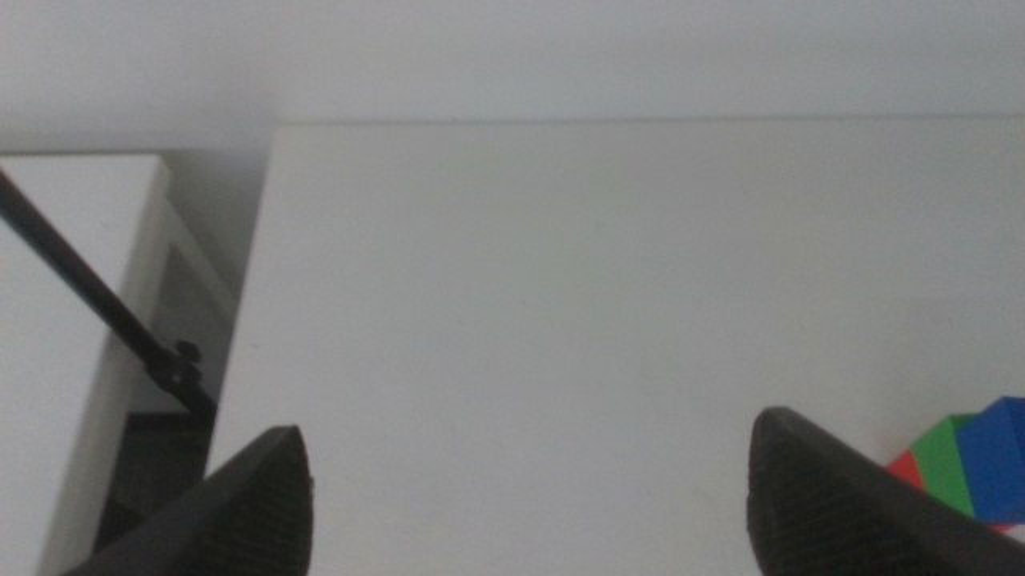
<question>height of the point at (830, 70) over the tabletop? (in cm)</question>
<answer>Its height is 6.3cm.</answer>
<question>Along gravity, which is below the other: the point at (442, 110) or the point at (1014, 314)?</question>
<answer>The point at (1014, 314) is lower.</answer>
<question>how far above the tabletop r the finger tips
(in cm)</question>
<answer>The drop is 37.0cm.</answer>
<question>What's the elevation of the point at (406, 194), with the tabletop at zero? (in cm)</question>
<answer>It's 0.0cm up.</answer>
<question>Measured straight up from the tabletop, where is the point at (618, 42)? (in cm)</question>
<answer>Its height is 9.8cm.</answer>
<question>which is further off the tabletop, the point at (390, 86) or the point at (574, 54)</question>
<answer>The point at (574, 54) is higher.</answer>
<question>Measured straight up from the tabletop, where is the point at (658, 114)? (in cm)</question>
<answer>It's 1.6cm up.</answer>
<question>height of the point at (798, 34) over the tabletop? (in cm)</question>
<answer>Its height is 10.2cm.</answer>
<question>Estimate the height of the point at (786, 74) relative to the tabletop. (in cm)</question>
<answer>Its height is 6.0cm.</answer>
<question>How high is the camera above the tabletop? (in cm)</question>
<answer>The camera is at 48.8cm.</answer>
